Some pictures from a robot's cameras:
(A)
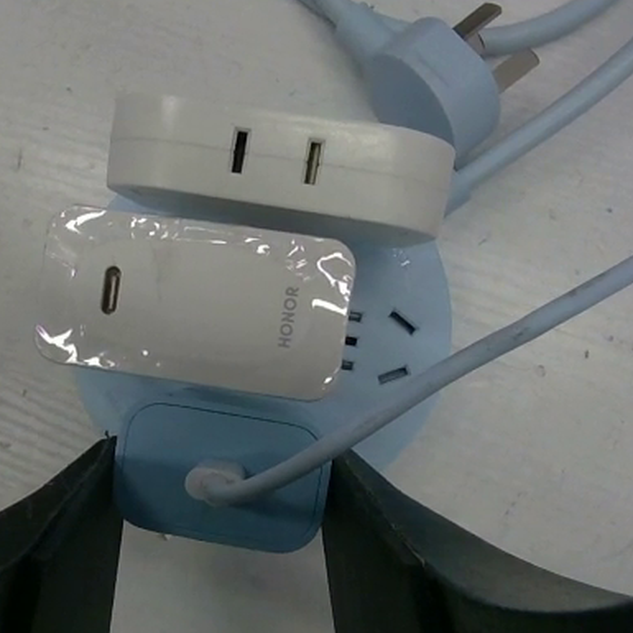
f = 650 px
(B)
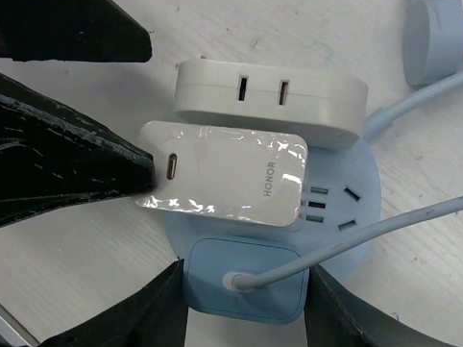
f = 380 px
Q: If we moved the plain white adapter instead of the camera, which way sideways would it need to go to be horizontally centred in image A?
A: right
